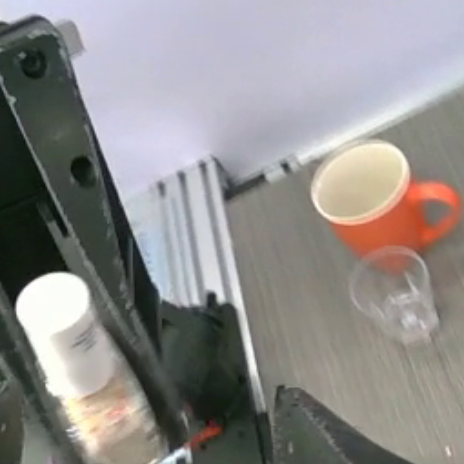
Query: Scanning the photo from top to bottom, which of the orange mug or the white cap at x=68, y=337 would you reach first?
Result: The orange mug
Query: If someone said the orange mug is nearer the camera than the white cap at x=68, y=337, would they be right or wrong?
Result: Wrong
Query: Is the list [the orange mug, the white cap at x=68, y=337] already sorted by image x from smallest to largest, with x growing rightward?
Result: No
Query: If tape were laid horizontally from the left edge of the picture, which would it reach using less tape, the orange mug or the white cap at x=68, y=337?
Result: The white cap
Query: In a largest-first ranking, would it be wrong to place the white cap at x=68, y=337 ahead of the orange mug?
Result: Yes
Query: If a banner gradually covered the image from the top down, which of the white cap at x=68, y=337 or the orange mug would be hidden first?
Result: The orange mug
